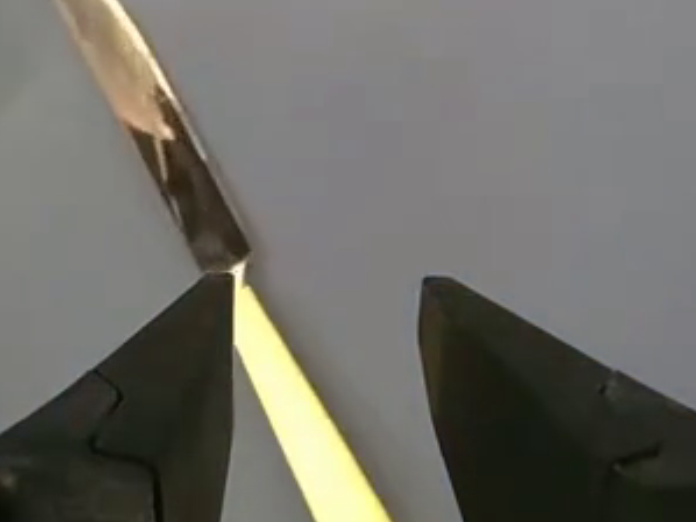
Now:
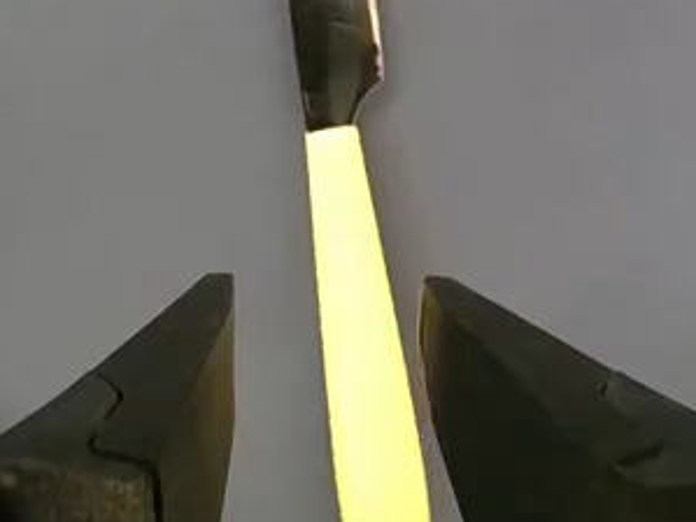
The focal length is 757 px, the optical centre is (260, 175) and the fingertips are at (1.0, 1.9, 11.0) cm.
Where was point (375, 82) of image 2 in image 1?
[248, 250]
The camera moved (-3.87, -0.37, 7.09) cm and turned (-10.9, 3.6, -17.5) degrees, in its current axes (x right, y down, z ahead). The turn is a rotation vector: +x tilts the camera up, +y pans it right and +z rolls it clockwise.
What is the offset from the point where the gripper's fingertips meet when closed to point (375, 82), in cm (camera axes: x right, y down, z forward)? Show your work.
In image 1: (248, 250)
Lens distortion: small
Corrected for the turn = (248, 250) rotated by (10.9, -3.6, 17.5) degrees = (201, 93)
Disparity in x = 201 − 375 = -174 px
Pixels from centre = 201 − 260 = -59 px
Depth = (focal length × move right − pixels from centre × move ahead) / disparity = (757 × (-3.87) − (-59) × 7.09) / (-174) = (-2929.59 − (-418.31)) / (-174) = -2511.28 / (-174) = 14.4 cm
Right of the camera = (x − centre x) × depth / focal length = (375 − 260) × 14.4 / 757 = 2.2 cm
Down from the camera = (y − centre y) × depth / focal length = (82 − 175) × 14.4 / 757 = -1.8 cm
From the fingertips = (right, down, depth) − fingertips = (2.2, -1.8, 14.4) − (1.0, 1.9, 11.0) = (1.2, -3.7, 3.4) cm
Between the fingers? no
